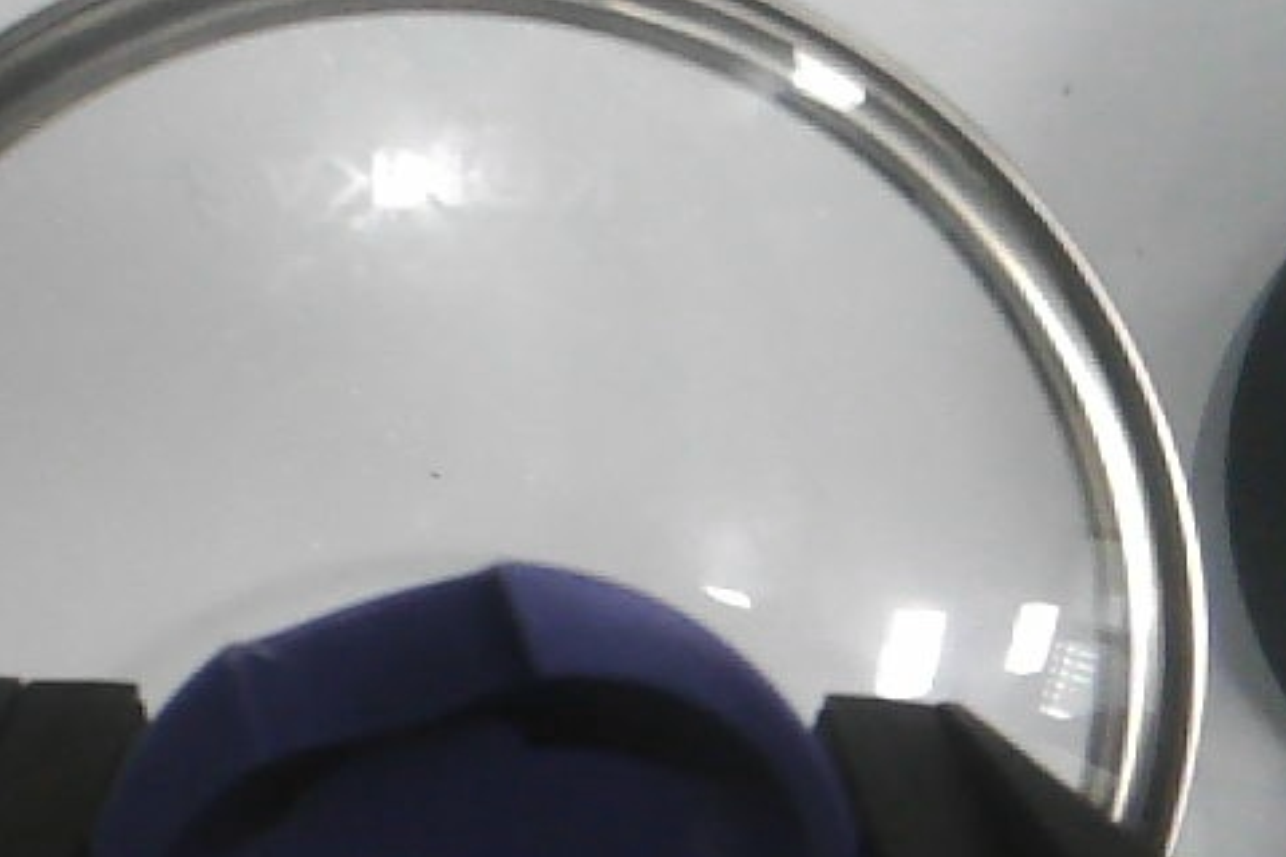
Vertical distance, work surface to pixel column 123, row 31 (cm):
7.5
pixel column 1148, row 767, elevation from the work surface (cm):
7.3
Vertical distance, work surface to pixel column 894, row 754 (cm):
15.0
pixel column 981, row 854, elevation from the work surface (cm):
16.0
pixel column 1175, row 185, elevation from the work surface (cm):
0.0
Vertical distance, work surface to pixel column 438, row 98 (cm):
0.0
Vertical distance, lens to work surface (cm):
24.9
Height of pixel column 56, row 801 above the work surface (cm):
15.6
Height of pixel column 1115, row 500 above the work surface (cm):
7.5
